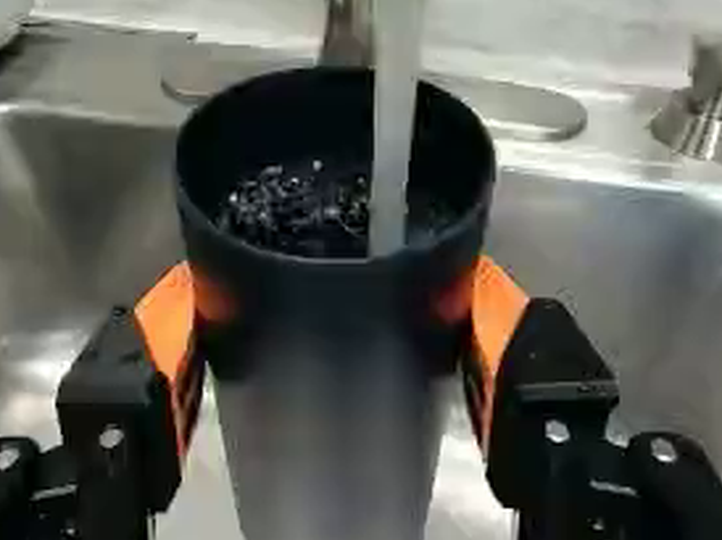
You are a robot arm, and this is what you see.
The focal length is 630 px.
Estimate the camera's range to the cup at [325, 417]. 14.3 cm, roughly.
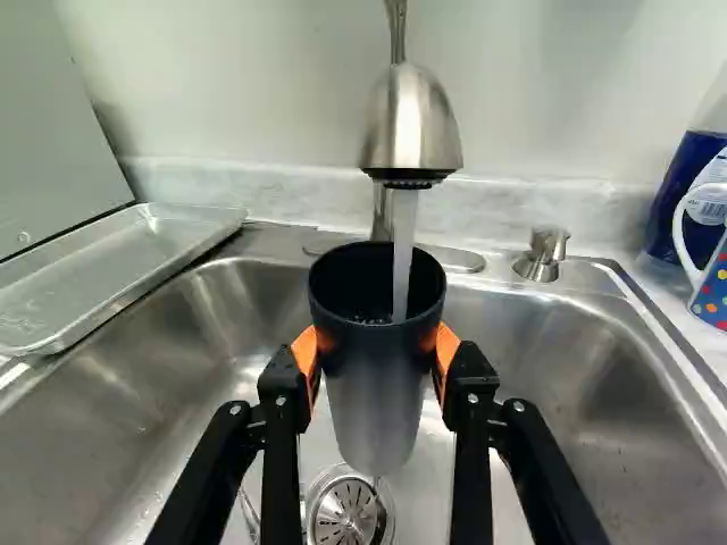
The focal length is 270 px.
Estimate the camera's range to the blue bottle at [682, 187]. 28.4 cm, roughly.
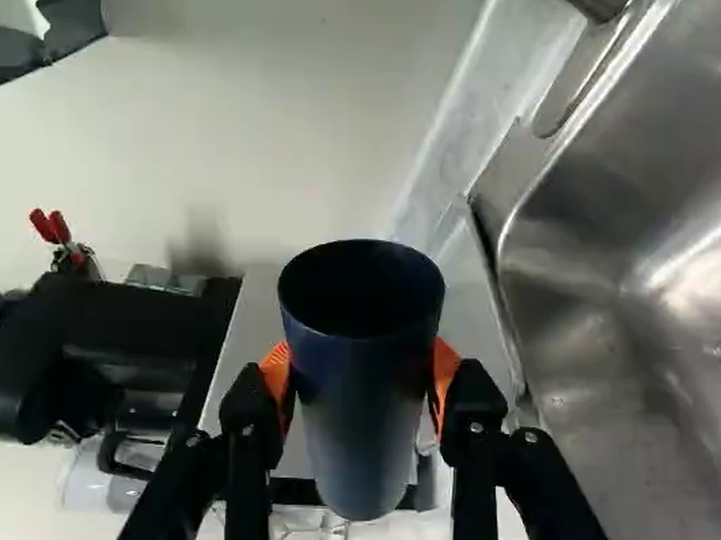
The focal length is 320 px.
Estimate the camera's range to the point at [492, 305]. 33.8 cm, roughly.
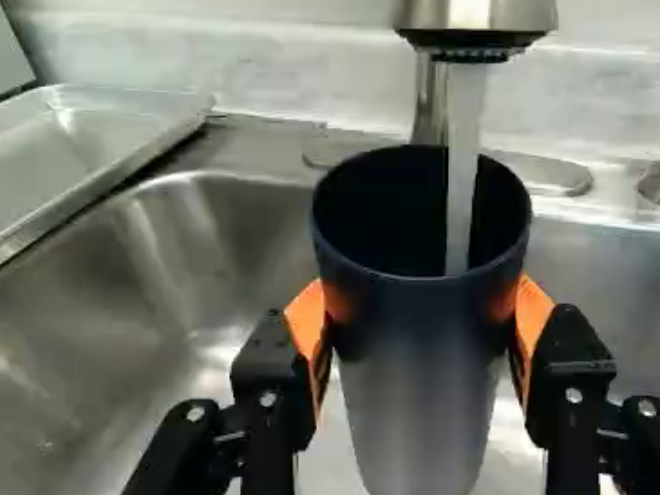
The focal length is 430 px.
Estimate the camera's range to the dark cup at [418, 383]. 13.2 cm, roughly.
